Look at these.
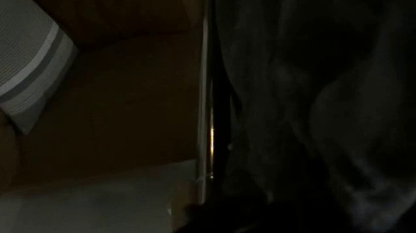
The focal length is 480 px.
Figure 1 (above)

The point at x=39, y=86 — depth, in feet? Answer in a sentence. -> The camera sees the point at x=39, y=86 at a depth of 4.6 ft.
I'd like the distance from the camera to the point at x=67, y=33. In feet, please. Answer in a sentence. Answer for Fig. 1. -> From where the picture was taken, the point at x=67, y=33 is about 4.7 ft away.
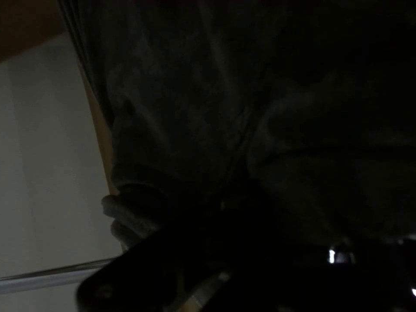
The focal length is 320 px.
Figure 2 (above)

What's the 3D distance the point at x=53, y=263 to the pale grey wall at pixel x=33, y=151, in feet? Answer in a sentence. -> Between the point at x=53, y=263 and the pale grey wall at pixel x=33, y=151, the distance is 2.4 ft.
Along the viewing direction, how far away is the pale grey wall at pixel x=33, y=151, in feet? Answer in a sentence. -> The camera sees the pale grey wall at pixel x=33, y=151 at a depth of 6.5 ft.
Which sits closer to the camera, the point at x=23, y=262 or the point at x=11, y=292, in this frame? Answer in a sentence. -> Weighing the point at x=23, y=262 against the point at x=11, y=292 for camera distance, the nearer is the point at x=11, y=292.
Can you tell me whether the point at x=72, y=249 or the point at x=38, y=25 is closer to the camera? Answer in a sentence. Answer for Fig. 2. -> Comparing how far the point at x=72, y=249 and the point at x=38, y=25 are from the camera, the nearer is the point at x=38, y=25.
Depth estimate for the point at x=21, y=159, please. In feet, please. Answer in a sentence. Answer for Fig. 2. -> The camera depth at the point at x=21, y=159 is 6.6 ft.
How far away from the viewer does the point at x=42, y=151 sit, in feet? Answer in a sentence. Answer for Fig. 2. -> In camera coordinates, the point at x=42, y=151 has a depth of 6.4 ft.
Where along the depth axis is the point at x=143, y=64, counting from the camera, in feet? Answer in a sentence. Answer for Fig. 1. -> The photo places the point at x=143, y=64 at a depth of 4.4 ft.
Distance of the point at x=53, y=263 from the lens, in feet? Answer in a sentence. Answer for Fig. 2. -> The depth of the point at x=53, y=263 is 6.5 ft.
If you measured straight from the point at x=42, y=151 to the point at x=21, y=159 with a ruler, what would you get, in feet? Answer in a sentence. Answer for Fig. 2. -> Between the point at x=42, y=151 and the point at x=21, y=159, the distance is 0.6 ft.
